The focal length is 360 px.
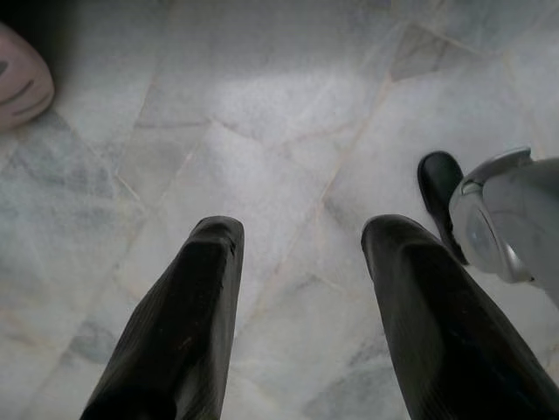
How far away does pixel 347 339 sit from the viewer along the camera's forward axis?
0.642 metres

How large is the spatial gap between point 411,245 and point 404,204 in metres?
0.557

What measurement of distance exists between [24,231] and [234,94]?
1.689 feet

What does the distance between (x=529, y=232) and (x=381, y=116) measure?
1.378ft

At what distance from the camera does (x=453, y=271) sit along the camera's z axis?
66mm

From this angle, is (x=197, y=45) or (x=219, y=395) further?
(x=197, y=45)

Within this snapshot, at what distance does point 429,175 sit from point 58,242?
0.713 metres

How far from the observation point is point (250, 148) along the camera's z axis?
0.633 metres

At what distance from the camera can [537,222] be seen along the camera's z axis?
0.202m

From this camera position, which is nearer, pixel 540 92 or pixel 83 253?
pixel 540 92

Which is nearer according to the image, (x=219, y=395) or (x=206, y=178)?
(x=219, y=395)

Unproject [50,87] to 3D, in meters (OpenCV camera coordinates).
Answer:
(-0.416, -0.215, 0.628)

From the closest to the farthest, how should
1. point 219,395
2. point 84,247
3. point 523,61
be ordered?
point 219,395
point 523,61
point 84,247

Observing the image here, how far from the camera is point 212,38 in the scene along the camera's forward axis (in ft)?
2.052

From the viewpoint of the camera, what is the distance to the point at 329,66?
0.601 m

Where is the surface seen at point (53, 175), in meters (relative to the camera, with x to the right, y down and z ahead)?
(-0.453, -0.063, 0.694)

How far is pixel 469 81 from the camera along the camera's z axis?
574mm

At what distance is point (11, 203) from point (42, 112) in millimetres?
198

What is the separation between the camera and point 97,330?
71.0 cm

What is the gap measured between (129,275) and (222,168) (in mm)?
280

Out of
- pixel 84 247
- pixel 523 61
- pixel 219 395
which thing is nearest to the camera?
pixel 219 395

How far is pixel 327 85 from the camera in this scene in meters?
0.604

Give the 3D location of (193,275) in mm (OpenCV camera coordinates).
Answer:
(-16, 12, 64)
